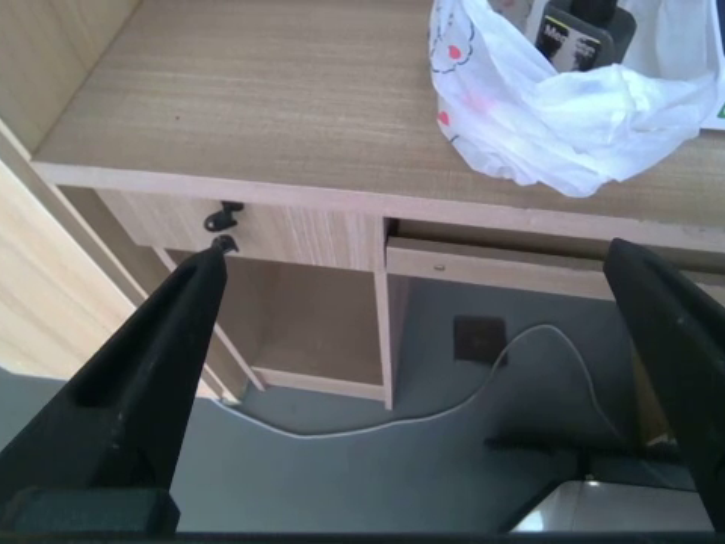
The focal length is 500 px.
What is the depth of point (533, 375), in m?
1.062
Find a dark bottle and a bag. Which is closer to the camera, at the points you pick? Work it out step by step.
Dark bottle: pixel (586, 30), depth ≈ 35.9 cm
Bag: pixel (573, 130), depth ≈ 29.4 cm
Compare the depths: 29.4 < 35.9
Answer: bag
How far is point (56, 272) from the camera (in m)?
0.606
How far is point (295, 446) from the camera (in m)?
1.009
